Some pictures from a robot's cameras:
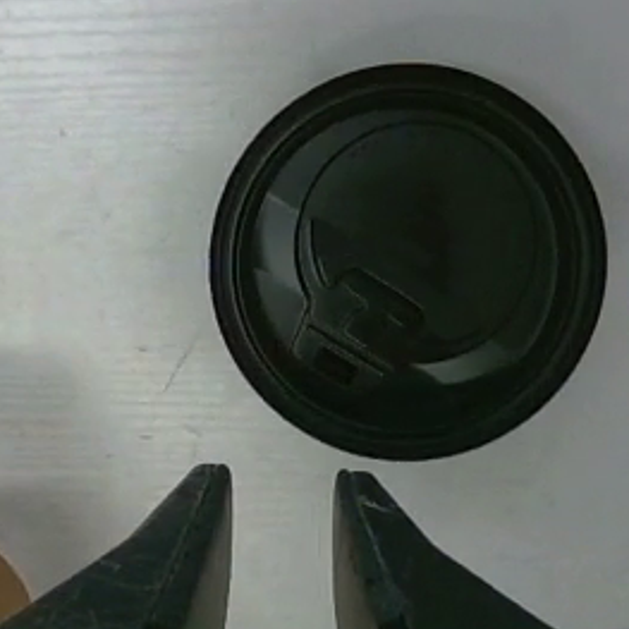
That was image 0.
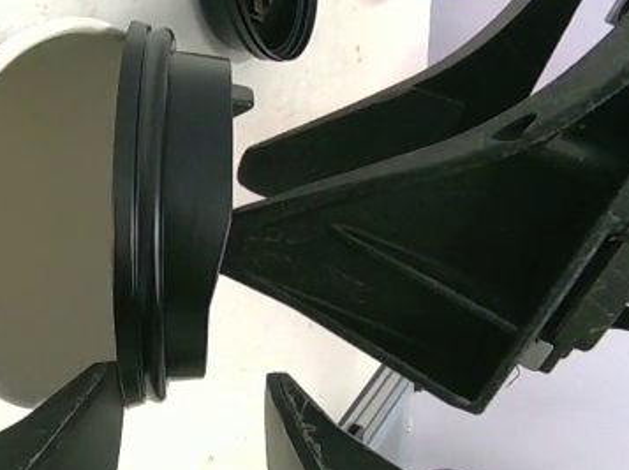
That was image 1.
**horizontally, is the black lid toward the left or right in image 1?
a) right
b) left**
b)

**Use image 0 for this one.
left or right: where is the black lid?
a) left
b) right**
b)

